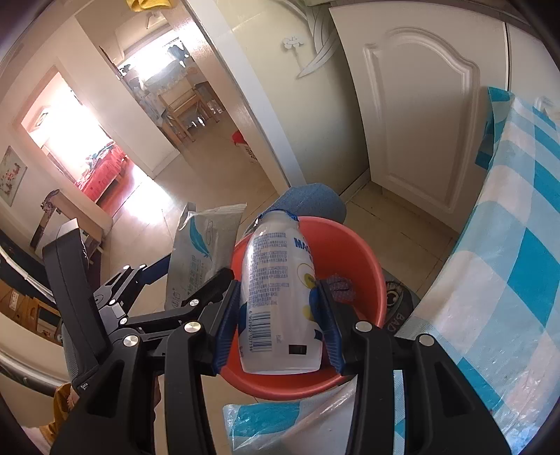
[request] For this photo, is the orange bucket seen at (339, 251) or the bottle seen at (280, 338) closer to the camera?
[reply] bottle
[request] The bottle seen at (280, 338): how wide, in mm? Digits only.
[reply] 34
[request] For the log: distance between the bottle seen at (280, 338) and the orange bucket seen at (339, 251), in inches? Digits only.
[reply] 8.1
